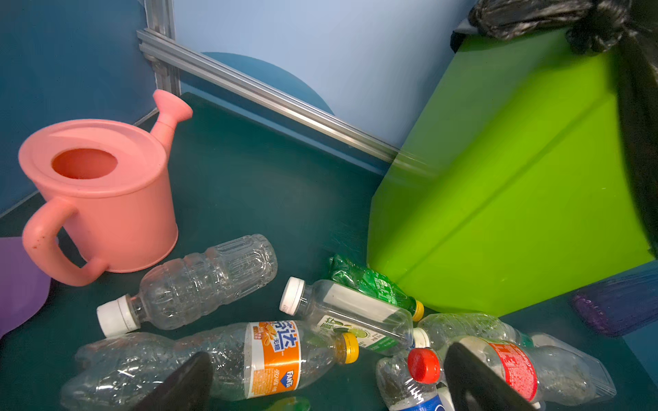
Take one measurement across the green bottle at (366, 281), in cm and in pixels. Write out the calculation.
Real size ≈ 15.8 cm
Edge pixels: (329, 263), (424, 310)
Apparent size = sqrt((424 - 329)^2 + (310 - 263)^2) = 106 px
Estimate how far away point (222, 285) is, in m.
0.235
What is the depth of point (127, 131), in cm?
21.9
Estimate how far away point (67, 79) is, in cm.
31.2
